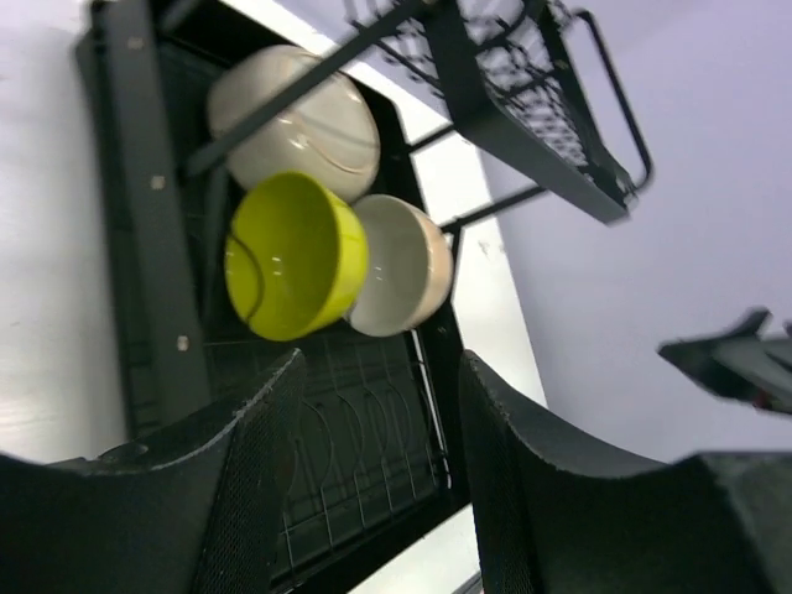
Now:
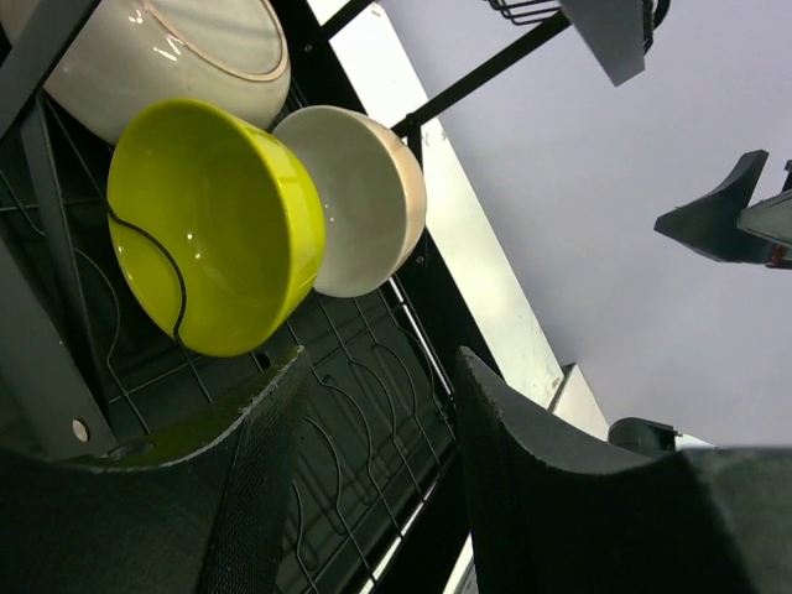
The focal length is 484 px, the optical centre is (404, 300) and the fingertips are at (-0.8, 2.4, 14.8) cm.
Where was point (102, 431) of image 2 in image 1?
[198, 348]
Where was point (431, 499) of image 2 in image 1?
[398, 525]
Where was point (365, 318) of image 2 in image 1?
[387, 366]
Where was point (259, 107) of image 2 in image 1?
[347, 188]
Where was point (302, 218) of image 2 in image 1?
[352, 265]
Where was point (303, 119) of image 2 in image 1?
[374, 202]
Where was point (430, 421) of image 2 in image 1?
[419, 471]
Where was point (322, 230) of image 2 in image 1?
[363, 276]
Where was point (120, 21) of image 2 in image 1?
[276, 121]
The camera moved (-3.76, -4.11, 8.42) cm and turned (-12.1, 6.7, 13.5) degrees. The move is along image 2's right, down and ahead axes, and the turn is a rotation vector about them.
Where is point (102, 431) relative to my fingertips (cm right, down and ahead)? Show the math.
In image 1: (198, 348)
Lens distortion: small
Without the rotation = (198, 348) rotated by (12.1, -6.7, -13.5) degrees = (136, 302)
Disparity in y = 302 − 431 = -129 px
Pixels from centre = 302 − 300 = 2 px
Depth = (focal length × move down − pixels from centre × move ahead) / disparity = (484 × (-4.11) − 2 × 8.42) / (-129) = (-1989.24 − 16.84) / (-129) = -2006.08 / (-129) = 15.6 cm
Right of the camera ≈ -9.9 cm
Down from the camera ≈ 4.3 cm
From the fingertips = (right, down, depth) − fingertips = (-9.9, 4.3, 15.6) − (-0.8, 2.4, 14.8) = (-9.1, 1.9, 0.8) cm
If I closed now, would that point be between the fingertips? no
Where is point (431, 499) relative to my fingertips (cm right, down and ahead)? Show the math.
In image 1: (398, 525)
Lens distortion: small
Without the rotation = (398, 525) rotated by (12.1, -6.7, -13.5) degrees = (382, 413)
Disparity in y = 413 − 499 = -86 px
Pixels from centre = 413 − 300 = 113 px
Depth = (focal length × move down − pixels from centre × move ahead) / disparity = (484 × (-4.11) − 113 × 8.42) / (-86) = (-1989.24 − 951.46) / (-86) = -2940.7 / (-86) = 34.2 cm
Right of the camera = (x − centre x) × depth / focal length = (431 − 404) × 34.2 / 484 = 1.9 cm
Down from the camera = (y − centre y) × depth / focal length = (499 − 300) × 34.2 / 484 = 14.1 cm
From the fingertips = (right, down, depth) − fingertips = (1.9, 14.1, 34.2) − (-0.8, 2.4, 14.8) = (2.7, 11.7, 19.4) cm
If I closed now, would that point be between the fingertips? no
